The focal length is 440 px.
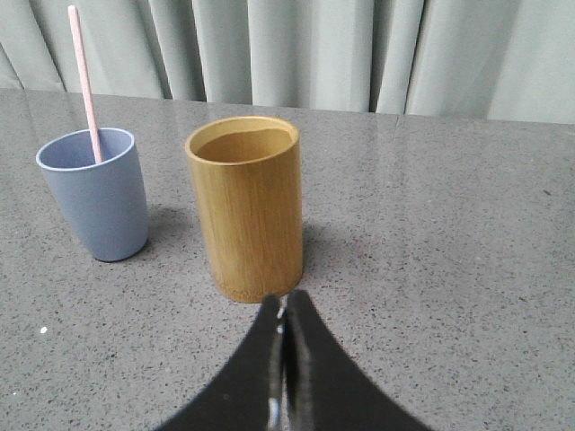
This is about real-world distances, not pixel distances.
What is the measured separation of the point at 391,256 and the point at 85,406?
0.26 meters

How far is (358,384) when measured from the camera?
0.236ft

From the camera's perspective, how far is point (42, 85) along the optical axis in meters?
0.82

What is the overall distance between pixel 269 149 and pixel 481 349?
0.700 feet

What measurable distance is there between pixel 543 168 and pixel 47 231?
546 mm

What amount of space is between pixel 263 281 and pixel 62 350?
15.5 cm

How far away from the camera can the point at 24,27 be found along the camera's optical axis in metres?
0.75

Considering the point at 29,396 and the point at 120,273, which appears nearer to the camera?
the point at 29,396

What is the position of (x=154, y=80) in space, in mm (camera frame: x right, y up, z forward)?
(-221, 213, 759)

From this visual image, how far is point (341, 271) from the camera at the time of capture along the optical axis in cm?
38.3

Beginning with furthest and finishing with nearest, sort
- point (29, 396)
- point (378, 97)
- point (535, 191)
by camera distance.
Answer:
point (378, 97)
point (535, 191)
point (29, 396)

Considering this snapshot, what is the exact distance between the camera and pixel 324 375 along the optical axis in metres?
0.07

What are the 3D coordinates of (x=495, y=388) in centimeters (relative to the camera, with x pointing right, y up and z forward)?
(13.5, -11.8, 28.6)

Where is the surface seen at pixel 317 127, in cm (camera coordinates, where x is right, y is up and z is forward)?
(4.8, 11.1, 63.6)

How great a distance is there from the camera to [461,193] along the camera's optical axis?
18.78 inches

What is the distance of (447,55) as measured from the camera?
60.1cm

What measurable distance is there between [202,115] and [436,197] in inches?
15.31

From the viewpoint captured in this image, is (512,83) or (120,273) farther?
(512,83)

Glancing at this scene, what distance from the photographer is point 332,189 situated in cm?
49.7

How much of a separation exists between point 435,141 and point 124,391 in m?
0.46

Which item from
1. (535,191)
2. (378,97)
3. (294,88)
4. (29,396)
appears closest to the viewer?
(29,396)

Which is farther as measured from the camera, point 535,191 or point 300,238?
point 535,191

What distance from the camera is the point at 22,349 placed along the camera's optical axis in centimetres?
33.1
